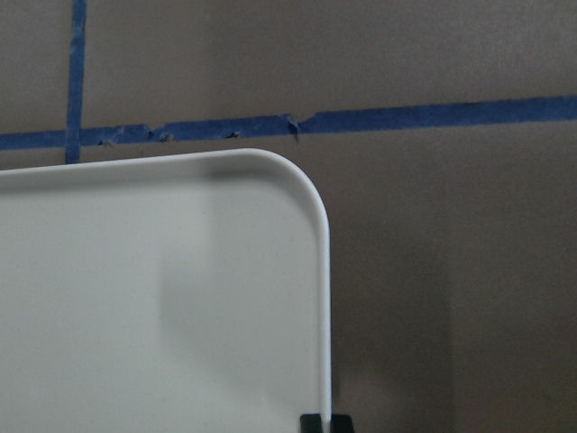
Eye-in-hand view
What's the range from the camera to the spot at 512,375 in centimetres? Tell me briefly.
16 cm.
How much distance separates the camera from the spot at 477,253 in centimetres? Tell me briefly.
It's roughly 17 cm from the lens.
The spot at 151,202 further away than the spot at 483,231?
yes
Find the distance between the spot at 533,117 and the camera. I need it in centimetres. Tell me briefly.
I'd estimate 17 cm.
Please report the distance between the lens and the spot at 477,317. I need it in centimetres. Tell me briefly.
I'd estimate 17 cm.
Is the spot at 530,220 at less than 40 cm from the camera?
yes
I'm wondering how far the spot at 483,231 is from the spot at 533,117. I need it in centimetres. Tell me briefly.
Around 5 cm, point to point.
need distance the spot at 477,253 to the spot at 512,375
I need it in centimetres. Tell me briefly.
roughly 5 cm
